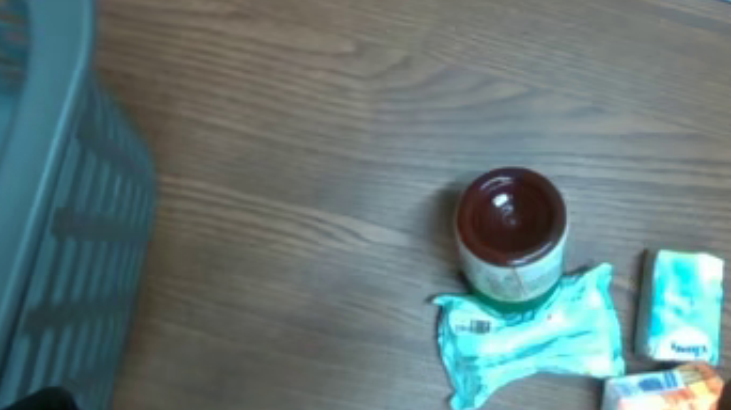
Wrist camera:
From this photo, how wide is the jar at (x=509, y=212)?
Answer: approx. 6.3 centimetres
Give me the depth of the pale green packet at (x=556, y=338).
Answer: approx. 45.5 centimetres
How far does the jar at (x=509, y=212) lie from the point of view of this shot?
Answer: approx. 40.4 centimetres
